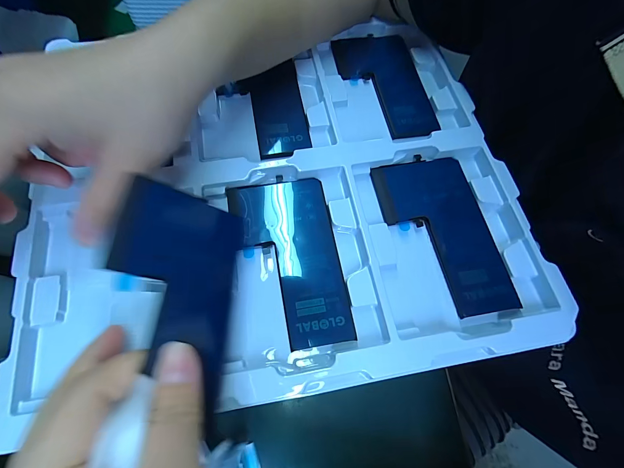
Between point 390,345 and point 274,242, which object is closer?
point 390,345

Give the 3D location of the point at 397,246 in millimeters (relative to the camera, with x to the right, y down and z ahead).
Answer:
(56, 8, 203)

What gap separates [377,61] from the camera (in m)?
0.263

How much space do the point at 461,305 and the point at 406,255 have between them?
4.3 cm

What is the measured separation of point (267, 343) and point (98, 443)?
0.088 metres

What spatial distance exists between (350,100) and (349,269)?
138mm

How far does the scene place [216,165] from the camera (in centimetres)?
20.5

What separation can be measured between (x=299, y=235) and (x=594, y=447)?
211mm

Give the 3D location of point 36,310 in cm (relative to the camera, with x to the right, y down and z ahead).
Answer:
(-15.9, 4.4, 16.8)

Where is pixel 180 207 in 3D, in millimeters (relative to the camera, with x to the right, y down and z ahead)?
(-65, -13, 146)

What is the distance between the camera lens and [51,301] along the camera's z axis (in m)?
0.171

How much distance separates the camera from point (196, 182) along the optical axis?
19.8 centimetres

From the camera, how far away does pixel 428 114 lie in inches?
9.43

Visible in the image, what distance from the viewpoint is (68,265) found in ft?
0.596

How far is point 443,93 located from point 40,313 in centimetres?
31.7

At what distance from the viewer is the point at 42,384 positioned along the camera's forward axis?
0.162 metres

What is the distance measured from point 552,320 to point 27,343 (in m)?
0.296

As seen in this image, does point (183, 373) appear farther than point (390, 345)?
No

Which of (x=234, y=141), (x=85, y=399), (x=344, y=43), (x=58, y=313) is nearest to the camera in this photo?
(x=85, y=399)

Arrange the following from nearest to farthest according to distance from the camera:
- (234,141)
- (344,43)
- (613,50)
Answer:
(613,50) < (234,141) < (344,43)

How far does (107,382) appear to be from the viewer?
0.366ft

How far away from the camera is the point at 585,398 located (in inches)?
7.17
